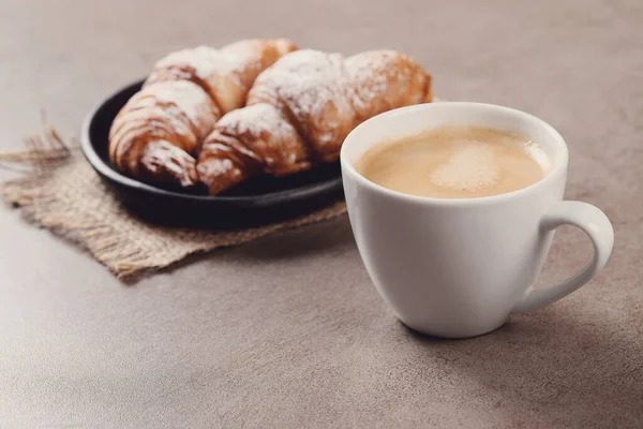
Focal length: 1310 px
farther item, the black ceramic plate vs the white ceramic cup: The black ceramic plate.
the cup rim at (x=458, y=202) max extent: 94 millimetres.
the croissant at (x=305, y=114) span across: 59 millimetres.
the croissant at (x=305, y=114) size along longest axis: 126 millimetres.
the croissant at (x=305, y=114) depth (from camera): 676 millimetres.
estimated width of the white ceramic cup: 97 millimetres.
